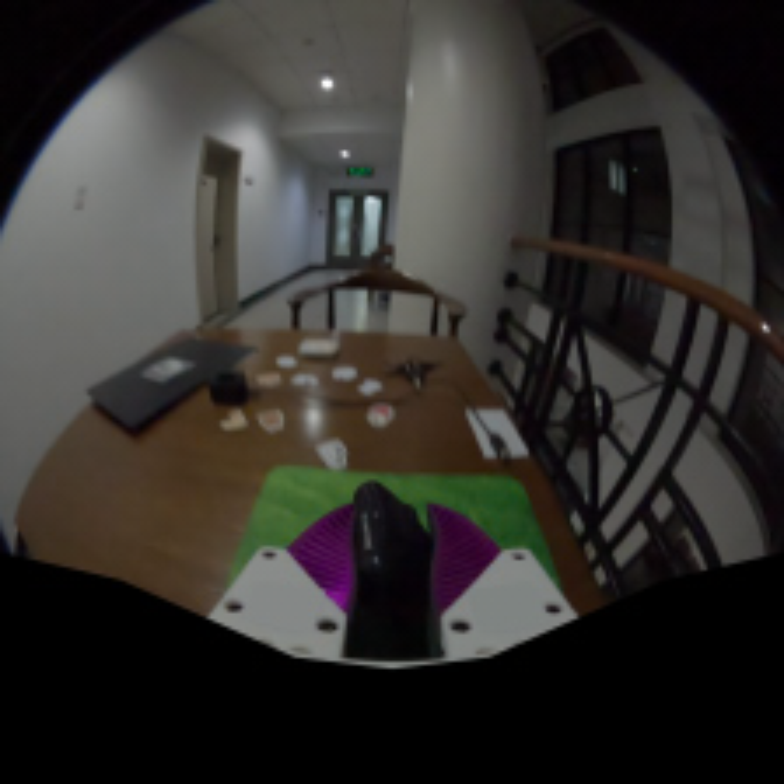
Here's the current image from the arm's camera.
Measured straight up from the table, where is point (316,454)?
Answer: It's 0.0 cm up.
